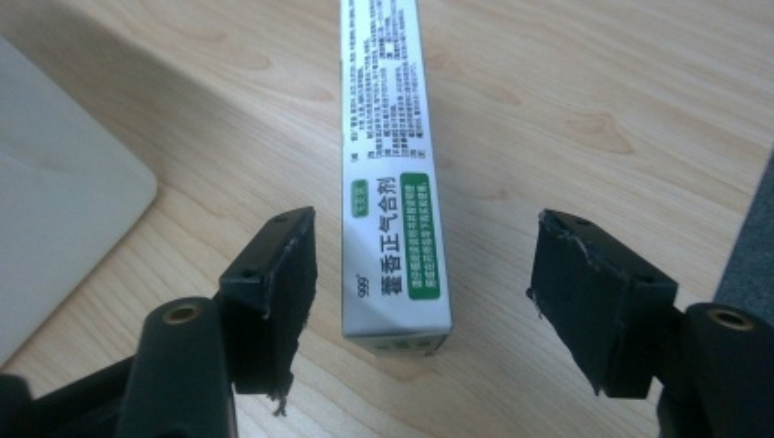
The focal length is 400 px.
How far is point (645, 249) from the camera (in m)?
0.20
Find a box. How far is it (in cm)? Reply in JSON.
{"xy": [397, 307], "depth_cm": 10.0}
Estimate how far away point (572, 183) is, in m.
0.21
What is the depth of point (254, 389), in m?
0.07
